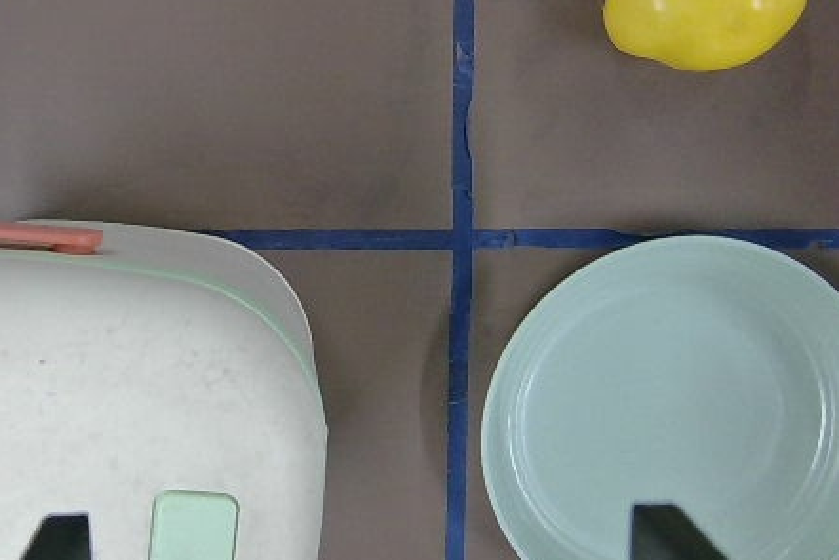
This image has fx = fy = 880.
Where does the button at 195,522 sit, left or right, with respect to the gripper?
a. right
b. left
b
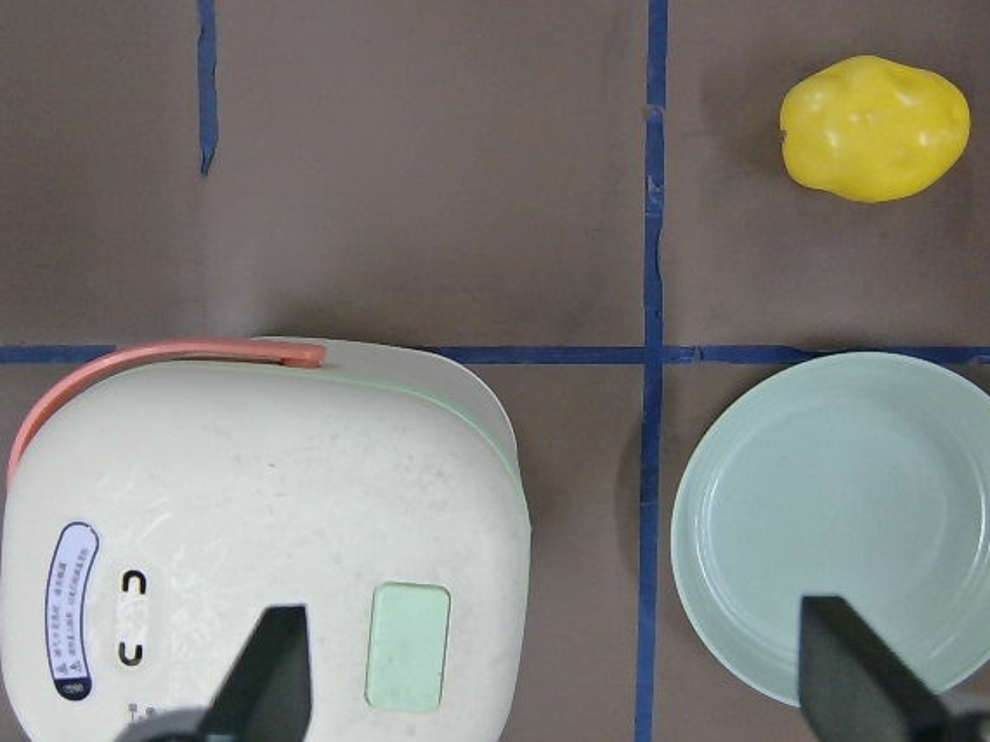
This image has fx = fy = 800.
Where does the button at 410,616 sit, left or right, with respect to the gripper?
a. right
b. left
b
